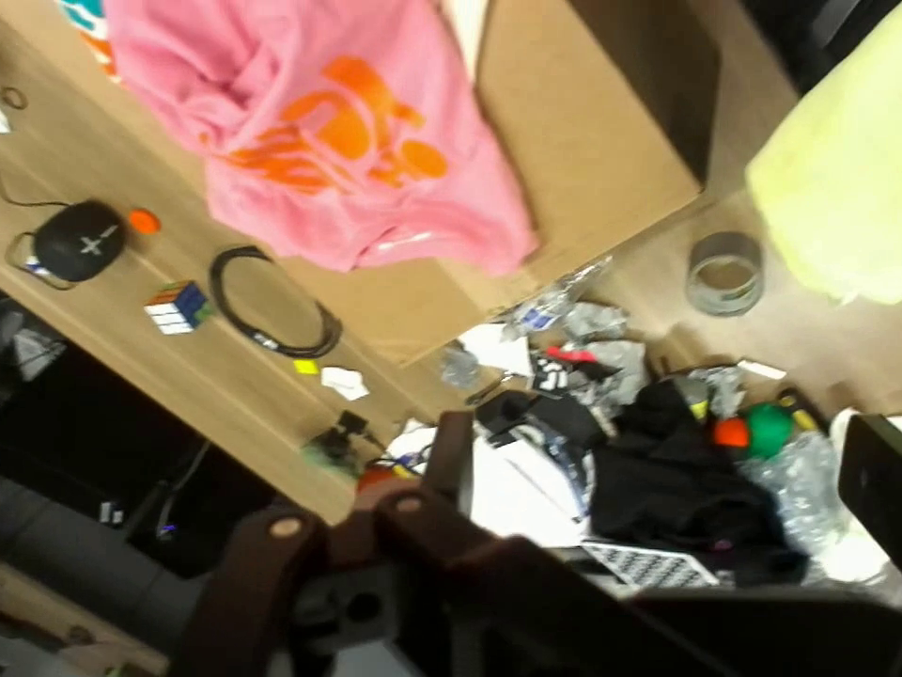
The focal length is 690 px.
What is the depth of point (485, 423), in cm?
109.0
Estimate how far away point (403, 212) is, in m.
0.54
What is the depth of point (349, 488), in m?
1.39
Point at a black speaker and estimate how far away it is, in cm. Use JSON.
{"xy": [82, 240], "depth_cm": 96.9}
